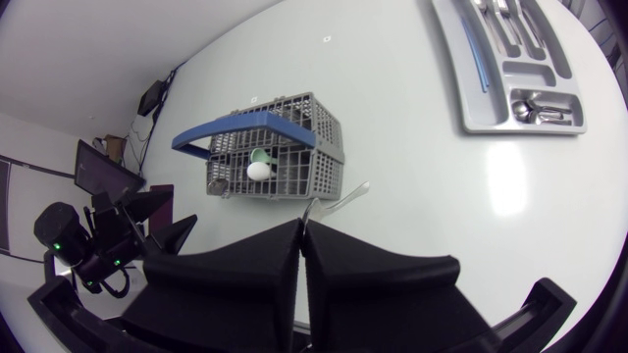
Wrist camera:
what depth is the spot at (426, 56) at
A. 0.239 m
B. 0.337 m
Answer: B
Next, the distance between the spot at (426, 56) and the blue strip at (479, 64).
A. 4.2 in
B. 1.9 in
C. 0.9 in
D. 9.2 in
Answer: A
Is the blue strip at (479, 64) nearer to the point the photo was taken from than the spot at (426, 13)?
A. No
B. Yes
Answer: B
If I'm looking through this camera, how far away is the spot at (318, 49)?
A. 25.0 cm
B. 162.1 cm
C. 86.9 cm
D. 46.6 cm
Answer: D
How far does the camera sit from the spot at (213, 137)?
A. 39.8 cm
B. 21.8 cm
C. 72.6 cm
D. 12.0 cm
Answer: A
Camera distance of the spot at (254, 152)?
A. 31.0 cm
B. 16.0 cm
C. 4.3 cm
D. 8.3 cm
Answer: A
